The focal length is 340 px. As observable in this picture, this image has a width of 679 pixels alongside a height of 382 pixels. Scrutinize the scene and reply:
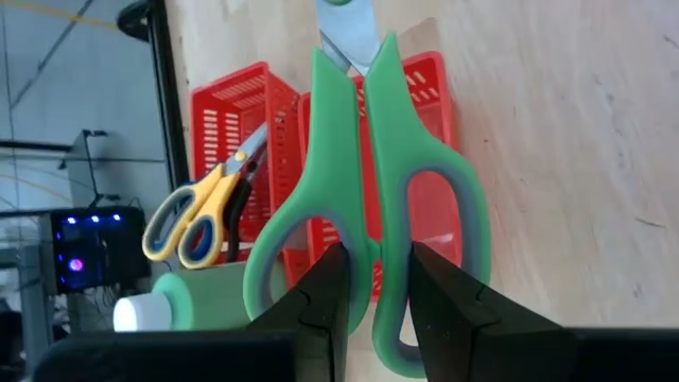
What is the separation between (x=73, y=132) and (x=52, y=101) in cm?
57.5

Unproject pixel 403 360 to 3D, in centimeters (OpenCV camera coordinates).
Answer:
(1.8, 4.9, 10.1)

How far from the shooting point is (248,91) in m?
0.331

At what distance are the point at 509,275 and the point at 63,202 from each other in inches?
134.39

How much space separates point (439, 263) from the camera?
8.8cm

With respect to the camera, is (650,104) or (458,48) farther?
(458,48)

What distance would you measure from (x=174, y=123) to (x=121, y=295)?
2.393 m

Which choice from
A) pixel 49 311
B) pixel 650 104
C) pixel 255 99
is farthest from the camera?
pixel 49 311

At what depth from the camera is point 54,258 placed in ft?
6.294

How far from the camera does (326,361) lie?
60 millimetres

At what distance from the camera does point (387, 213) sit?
3.80 inches

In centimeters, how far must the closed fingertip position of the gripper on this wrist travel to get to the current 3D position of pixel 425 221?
16.3

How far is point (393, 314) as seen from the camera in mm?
98

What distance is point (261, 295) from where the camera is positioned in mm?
102

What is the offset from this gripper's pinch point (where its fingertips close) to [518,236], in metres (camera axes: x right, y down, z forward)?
(0.107, 0.009, 0.119)

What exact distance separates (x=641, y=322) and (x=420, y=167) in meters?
0.194

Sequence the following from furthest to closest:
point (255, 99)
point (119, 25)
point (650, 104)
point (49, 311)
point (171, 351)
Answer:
point (49, 311) > point (119, 25) > point (255, 99) > point (650, 104) > point (171, 351)

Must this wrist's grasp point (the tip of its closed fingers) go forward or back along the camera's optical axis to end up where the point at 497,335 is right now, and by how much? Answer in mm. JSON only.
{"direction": "back", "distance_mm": 55}

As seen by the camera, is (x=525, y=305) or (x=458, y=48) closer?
(x=525, y=305)

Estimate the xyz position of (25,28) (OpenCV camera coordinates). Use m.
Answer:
(-3.226, -1.695, 3.479)

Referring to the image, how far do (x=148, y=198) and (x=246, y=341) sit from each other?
2496 millimetres

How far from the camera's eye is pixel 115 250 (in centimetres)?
213.5

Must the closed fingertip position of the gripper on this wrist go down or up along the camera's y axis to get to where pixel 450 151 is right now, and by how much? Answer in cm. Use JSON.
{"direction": "up", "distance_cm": 3.1}

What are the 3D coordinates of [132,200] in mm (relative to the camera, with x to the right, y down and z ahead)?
(-1430, 38, 2320)

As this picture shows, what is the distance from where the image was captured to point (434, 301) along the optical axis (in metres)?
0.079

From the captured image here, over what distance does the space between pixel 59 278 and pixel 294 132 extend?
7.534 feet

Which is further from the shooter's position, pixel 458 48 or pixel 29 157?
pixel 29 157
